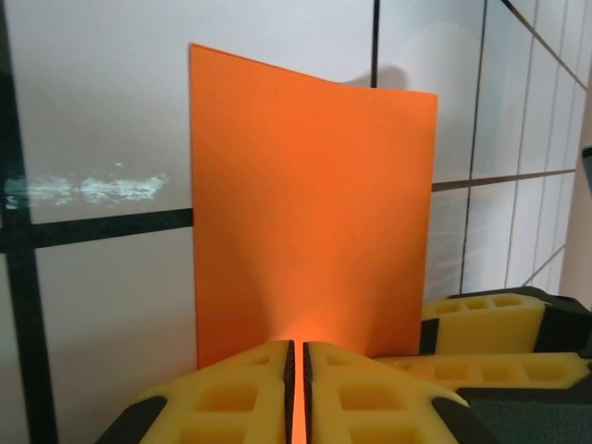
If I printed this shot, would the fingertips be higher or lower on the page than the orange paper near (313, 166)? Lower
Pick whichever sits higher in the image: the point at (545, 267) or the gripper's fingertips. The point at (545, 267)
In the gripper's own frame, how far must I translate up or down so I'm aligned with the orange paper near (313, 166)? Up by 4.1 cm
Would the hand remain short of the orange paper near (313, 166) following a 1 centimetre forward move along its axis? Yes
